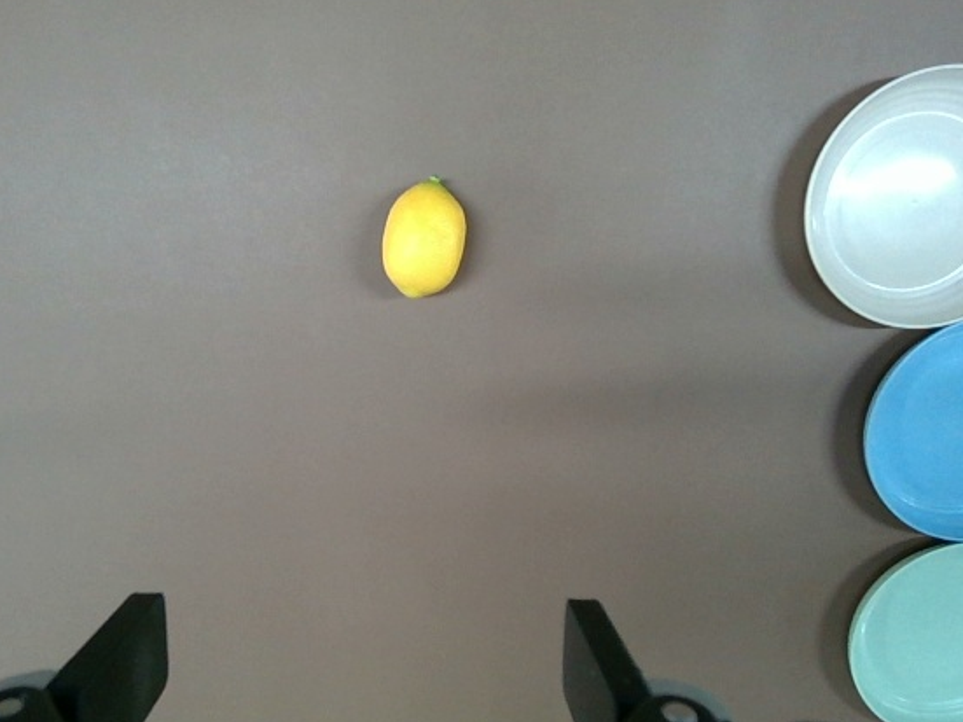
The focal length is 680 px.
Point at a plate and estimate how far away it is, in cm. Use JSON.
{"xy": [883, 207], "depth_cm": 53.3}
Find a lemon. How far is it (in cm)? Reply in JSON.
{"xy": [425, 228], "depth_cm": 50.2}
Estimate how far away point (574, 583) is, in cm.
61.8
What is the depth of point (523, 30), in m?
0.523
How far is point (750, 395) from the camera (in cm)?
57.9
